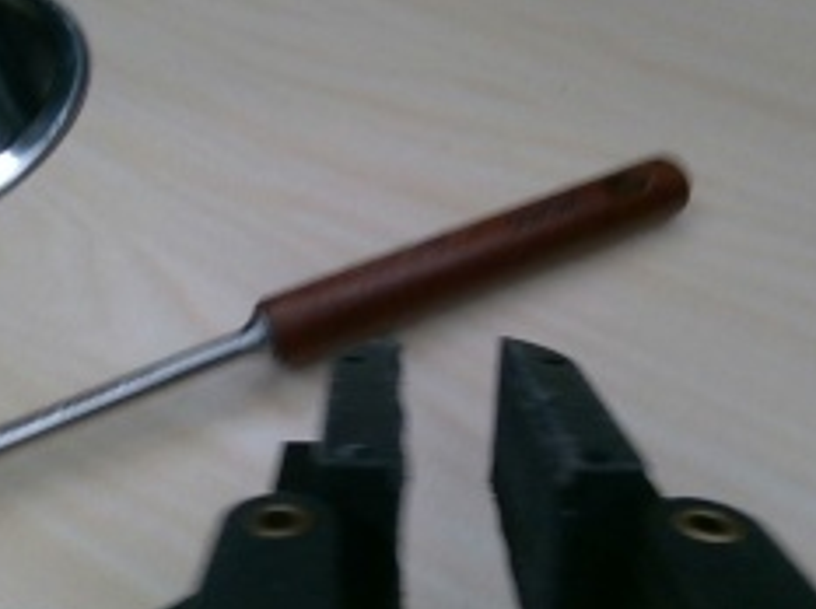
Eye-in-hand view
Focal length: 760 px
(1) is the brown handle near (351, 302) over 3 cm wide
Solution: no
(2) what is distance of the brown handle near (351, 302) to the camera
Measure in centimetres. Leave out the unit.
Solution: 18.9
